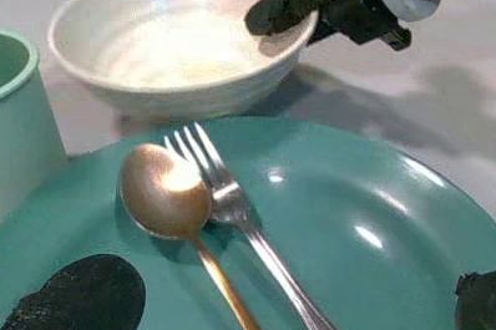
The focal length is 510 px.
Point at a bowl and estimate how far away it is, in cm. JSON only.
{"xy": [156, 37], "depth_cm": 35.6}
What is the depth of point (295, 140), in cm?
27.4
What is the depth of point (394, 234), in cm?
24.7
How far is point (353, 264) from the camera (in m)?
0.245
